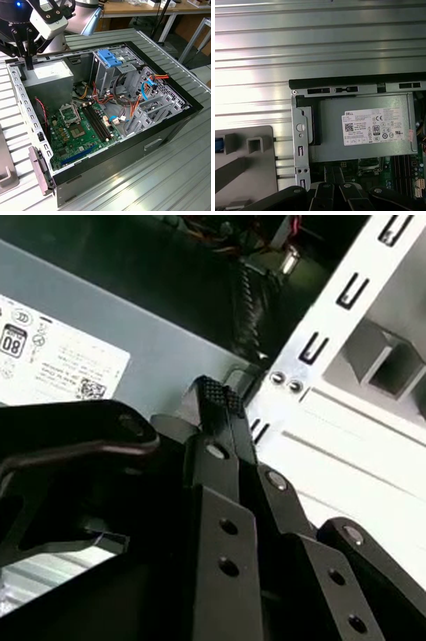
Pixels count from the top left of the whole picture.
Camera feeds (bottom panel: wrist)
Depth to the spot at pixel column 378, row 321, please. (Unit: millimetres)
It's roughly 362 millimetres from the lens.
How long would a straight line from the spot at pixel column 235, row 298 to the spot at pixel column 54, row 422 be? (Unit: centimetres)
~18.1 centimetres
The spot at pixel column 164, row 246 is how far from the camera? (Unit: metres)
The camera is 0.281 metres from the spot at pixel column 164, row 246.
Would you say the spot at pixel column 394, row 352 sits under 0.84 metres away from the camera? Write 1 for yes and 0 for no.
1
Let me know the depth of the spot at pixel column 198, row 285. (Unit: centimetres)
The depth is 25.5 centimetres.
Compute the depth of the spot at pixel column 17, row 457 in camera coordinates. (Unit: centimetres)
Approximately 8.8 centimetres.
